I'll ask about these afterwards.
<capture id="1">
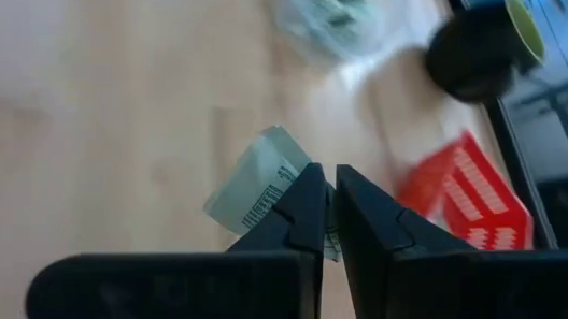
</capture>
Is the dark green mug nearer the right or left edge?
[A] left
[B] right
[B]
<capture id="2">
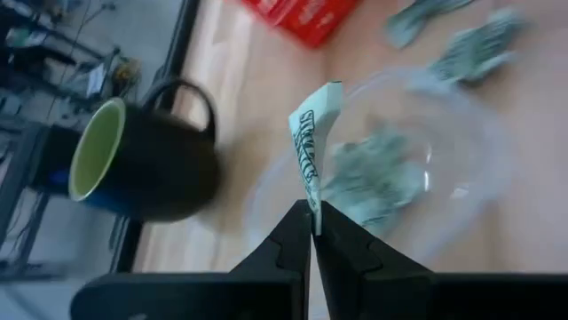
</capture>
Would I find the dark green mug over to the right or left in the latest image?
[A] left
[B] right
[A]
